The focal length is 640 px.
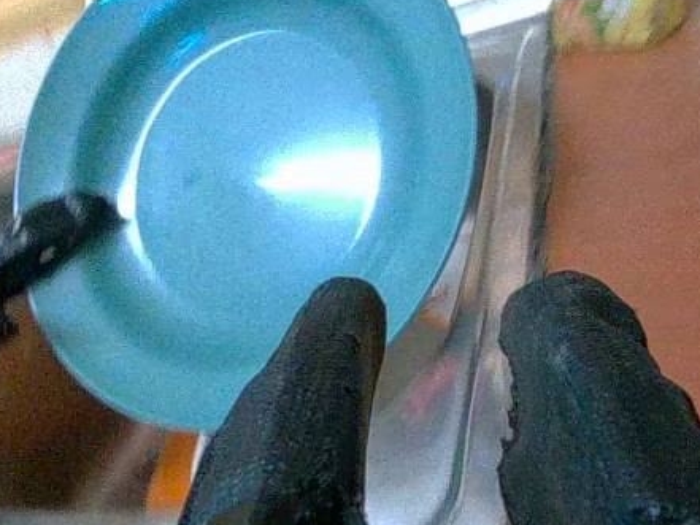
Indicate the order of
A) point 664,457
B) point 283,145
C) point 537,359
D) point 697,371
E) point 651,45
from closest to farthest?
point 664,457 < point 537,359 < point 697,371 < point 283,145 < point 651,45

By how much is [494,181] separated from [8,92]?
2.200ft

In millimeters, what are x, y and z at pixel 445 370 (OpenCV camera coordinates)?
(34, 39, 230)

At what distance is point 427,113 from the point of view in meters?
0.241

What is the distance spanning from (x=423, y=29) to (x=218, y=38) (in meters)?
0.110

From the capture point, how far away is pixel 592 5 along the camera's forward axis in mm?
388

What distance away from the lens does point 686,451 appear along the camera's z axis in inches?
2.36

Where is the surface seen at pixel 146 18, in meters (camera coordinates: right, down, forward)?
(-0.096, -0.116, 0.305)

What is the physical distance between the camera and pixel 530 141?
337 mm

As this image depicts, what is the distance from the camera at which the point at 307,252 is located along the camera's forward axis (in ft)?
0.855

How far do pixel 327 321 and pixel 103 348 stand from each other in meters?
0.227

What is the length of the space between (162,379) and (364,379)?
0.674 ft

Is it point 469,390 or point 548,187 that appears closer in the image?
point 469,390

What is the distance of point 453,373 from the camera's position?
0.227 metres

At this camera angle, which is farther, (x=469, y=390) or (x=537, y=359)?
(x=469, y=390)

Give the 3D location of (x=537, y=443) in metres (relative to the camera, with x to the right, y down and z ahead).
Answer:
(0.023, 0.022, 0.078)

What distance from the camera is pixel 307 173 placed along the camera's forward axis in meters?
0.269

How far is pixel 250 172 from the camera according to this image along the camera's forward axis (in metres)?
0.282

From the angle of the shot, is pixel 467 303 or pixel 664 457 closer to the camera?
pixel 664 457

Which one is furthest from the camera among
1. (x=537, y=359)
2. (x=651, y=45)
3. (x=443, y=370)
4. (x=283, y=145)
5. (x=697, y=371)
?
(x=651, y=45)

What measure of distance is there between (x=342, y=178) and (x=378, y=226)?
0.027 m

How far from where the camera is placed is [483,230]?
10.89 inches

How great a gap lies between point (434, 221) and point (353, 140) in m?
0.055
